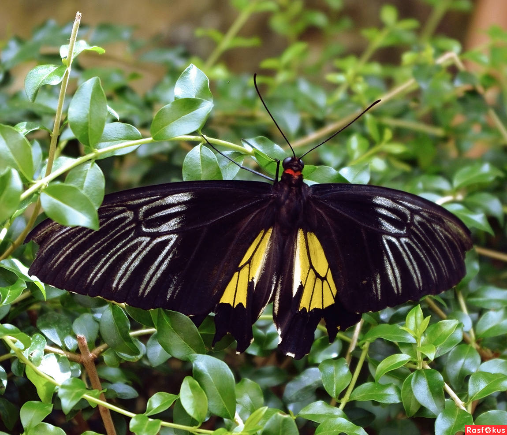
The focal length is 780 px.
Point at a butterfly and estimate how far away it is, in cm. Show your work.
Location: (259, 253)
Endpoints: (36, 256), (471, 243)
Size in pixels = sqrt((471 - 36)^2 + (256 - 243)^2) = 435 px
Physical size ≈ 14.0 cm
Depth = focal length * physical size / size in pixels = 780 * 14.0 / 435 = 25.1 cm
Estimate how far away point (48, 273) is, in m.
0.224
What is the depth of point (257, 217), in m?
0.259
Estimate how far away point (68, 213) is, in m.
0.203
